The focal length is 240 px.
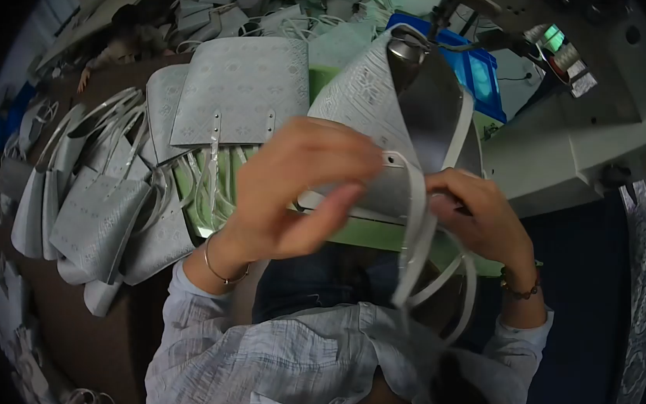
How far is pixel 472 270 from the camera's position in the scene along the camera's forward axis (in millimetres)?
262

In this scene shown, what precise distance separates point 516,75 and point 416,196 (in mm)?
1368

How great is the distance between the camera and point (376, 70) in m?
0.192

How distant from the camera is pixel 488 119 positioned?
0.672 metres

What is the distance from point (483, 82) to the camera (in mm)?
752

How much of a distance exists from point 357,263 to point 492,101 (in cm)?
84.9

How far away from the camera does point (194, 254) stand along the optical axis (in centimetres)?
28.3

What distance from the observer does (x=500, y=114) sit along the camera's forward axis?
28.60 inches

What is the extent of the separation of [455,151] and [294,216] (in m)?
0.192

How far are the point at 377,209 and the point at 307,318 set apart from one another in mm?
222

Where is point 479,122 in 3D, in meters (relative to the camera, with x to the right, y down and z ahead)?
(0.551, -0.293, 0.685)

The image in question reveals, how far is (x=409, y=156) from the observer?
0.222 metres

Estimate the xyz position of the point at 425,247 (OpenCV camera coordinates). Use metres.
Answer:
(0.107, 0.047, 0.230)

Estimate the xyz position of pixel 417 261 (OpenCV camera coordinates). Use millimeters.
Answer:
(99, 62, 233)

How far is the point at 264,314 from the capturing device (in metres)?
0.473

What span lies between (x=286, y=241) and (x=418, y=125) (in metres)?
0.349

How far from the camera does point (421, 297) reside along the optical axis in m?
0.287
